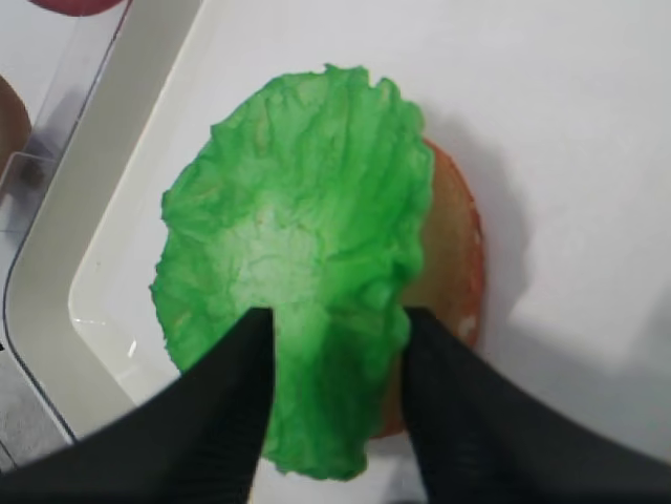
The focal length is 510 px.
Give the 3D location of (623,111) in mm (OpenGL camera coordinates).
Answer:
(76, 33, -138)

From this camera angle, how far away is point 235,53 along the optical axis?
0.209 m

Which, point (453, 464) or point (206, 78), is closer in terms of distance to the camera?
point (453, 464)

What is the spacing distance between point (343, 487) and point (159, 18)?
0.192 meters

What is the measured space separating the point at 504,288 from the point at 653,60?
0.071 meters

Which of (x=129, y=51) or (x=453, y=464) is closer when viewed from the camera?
(x=453, y=464)

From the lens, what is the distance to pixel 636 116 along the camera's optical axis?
0.445 feet

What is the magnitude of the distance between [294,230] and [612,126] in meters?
0.091

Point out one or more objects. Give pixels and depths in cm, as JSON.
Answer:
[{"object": "lettuce", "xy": [303, 252], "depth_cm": 11.7}]

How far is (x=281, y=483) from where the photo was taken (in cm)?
17.9

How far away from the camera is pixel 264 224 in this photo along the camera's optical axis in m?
0.124

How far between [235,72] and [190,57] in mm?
28

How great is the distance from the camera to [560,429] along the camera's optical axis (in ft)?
0.228

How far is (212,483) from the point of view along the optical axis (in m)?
0.070

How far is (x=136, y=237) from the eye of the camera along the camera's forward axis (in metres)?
0.228

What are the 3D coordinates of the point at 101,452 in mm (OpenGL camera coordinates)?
(-29, -26, -63)

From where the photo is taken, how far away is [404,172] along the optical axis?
0.372 ft

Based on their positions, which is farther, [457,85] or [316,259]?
[457,85]
